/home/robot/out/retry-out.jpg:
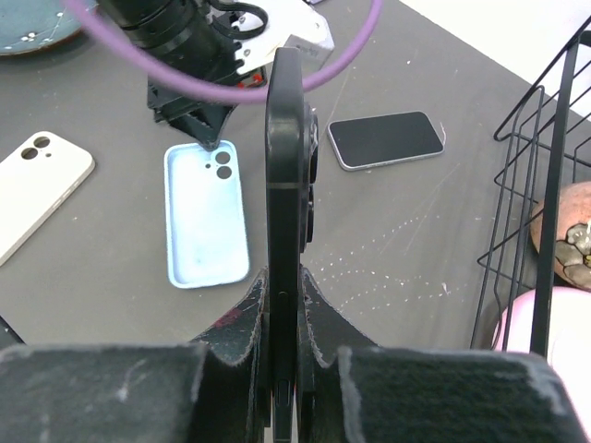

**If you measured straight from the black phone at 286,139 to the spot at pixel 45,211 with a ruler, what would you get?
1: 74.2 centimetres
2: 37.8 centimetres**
2

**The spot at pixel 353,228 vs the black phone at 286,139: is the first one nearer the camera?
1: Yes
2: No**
2

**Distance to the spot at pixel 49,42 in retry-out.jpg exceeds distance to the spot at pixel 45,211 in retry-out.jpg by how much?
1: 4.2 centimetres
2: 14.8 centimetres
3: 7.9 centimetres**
3

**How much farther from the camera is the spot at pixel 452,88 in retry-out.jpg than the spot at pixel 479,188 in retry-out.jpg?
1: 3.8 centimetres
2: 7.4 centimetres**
2

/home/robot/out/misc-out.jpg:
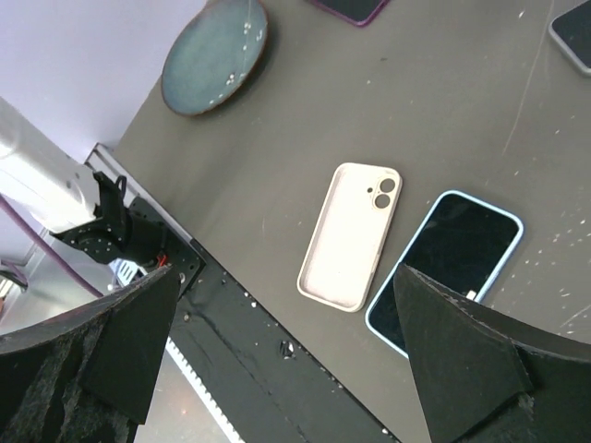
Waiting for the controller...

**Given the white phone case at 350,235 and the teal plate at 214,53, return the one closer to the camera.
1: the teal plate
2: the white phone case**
2

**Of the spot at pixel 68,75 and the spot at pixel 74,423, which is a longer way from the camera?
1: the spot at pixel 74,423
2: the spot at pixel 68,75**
2

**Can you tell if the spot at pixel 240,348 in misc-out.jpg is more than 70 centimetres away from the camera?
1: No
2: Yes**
1

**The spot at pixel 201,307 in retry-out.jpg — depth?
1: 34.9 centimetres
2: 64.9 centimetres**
1

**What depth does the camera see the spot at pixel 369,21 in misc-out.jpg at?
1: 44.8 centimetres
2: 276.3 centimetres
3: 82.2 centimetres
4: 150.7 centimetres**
1

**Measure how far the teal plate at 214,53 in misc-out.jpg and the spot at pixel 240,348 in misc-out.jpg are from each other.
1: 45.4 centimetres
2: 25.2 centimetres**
1

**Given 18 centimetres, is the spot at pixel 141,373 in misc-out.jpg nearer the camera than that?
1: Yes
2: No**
1

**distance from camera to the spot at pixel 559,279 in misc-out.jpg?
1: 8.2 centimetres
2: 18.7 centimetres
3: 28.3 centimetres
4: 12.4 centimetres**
3

